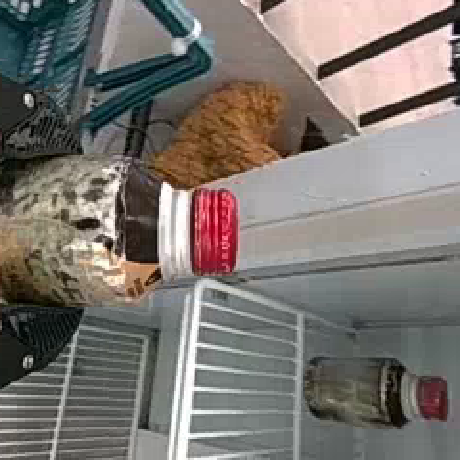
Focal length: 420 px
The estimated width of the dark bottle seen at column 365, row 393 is 0.06 m.
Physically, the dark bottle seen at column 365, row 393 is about 0.13 m in length.
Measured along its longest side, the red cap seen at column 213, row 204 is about 0.03 m.
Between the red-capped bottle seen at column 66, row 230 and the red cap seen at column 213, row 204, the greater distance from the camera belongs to the red cap.
